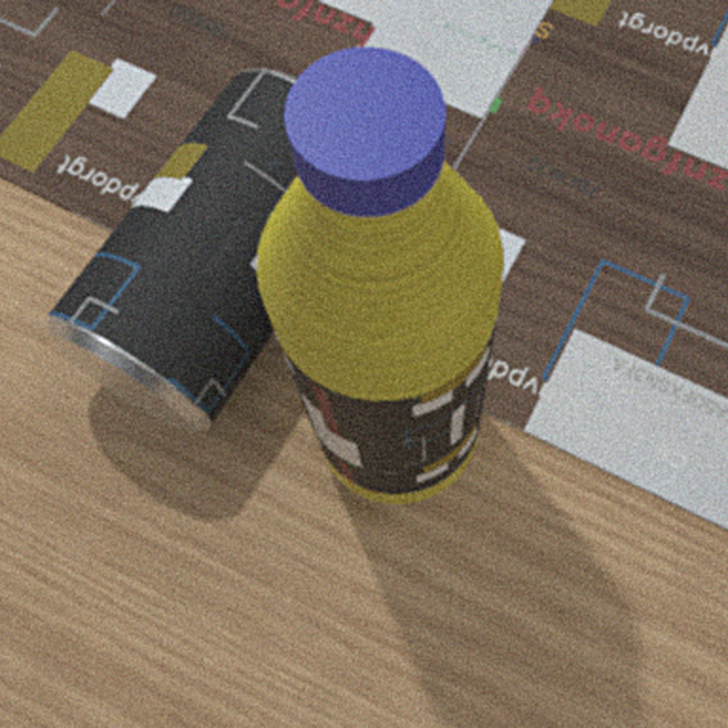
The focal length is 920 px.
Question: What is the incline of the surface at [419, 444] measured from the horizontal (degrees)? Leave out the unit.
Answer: 90

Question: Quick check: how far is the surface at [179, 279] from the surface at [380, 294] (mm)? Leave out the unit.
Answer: 123

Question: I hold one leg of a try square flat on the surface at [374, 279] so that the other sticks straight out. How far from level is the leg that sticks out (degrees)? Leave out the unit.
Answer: 25

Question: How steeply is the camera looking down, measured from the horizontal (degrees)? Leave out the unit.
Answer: 68

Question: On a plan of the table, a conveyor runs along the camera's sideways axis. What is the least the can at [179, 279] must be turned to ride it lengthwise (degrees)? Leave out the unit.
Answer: 59

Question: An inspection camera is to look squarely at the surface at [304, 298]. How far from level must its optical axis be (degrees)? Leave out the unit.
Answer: 25

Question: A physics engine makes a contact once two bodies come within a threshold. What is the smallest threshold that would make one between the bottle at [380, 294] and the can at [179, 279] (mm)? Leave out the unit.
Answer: 21

